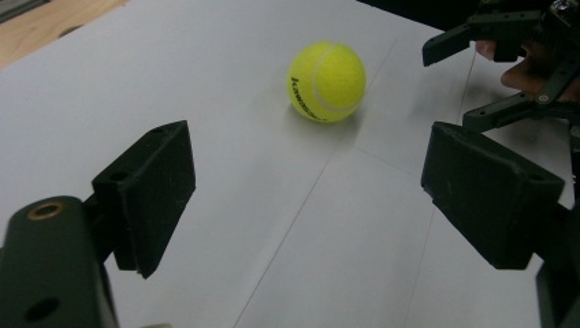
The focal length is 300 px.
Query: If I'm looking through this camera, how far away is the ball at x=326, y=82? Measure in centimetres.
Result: approximately 22.5 cm
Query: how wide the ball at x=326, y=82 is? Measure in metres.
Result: approximately 0.063 m
